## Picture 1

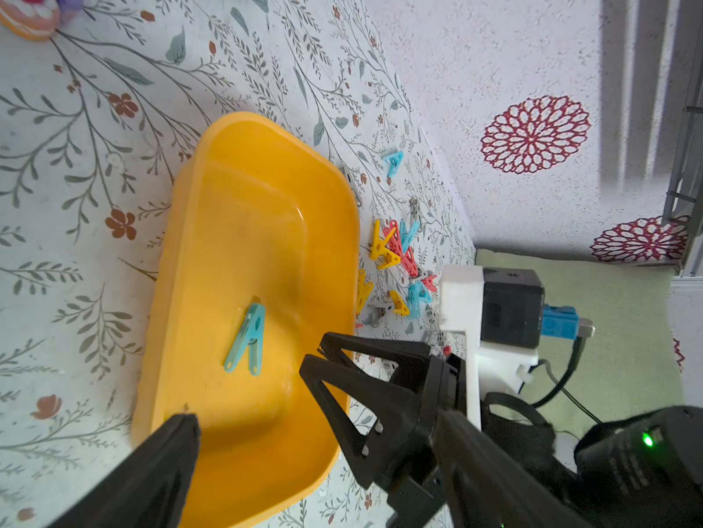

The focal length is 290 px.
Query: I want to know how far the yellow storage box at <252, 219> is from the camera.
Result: ~0.256 metres
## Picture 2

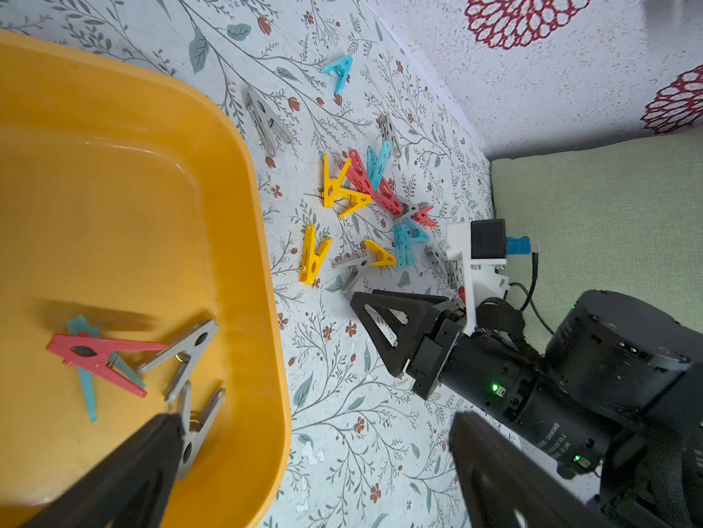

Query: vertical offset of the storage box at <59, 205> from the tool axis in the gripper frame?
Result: up 0.039 metres
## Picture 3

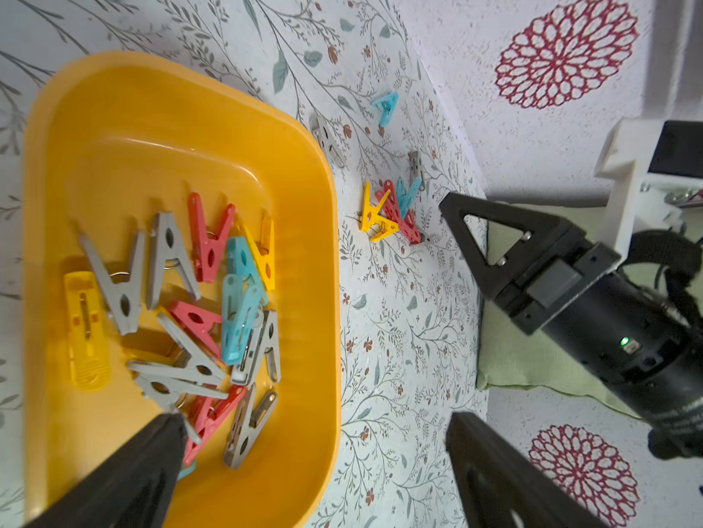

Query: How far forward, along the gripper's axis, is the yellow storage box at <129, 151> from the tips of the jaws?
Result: ~0.121 metres
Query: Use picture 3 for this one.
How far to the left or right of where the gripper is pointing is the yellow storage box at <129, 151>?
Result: left 0.114 metres
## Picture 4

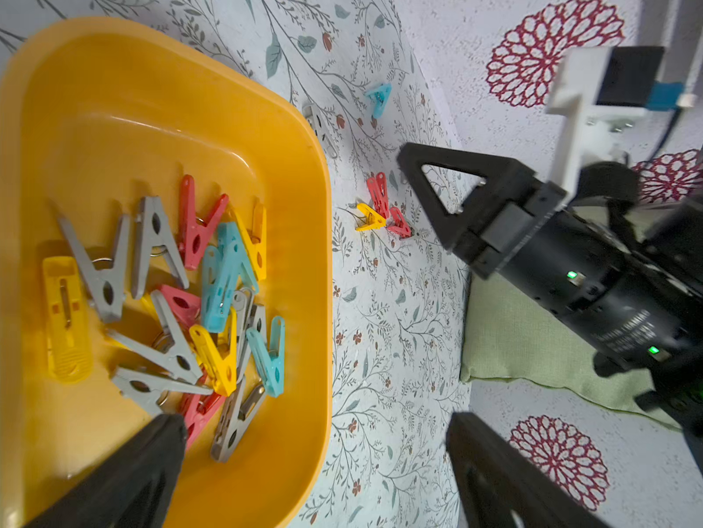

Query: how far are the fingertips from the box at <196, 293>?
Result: ~0.138 metres
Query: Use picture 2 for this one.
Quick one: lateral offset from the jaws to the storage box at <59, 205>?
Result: left 0.149 metres
